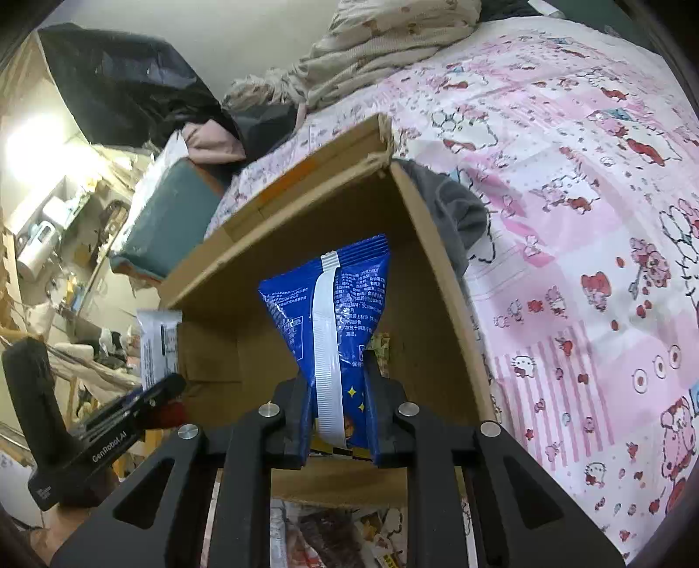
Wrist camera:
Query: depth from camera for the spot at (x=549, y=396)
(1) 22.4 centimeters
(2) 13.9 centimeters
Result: (2)
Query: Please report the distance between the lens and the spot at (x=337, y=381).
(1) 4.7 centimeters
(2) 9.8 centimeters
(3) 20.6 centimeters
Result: (2)
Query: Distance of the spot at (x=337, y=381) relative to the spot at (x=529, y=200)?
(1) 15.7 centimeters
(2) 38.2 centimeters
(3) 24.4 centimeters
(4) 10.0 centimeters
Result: (3)
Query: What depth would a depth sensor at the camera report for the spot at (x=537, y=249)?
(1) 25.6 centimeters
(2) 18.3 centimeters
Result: (2)
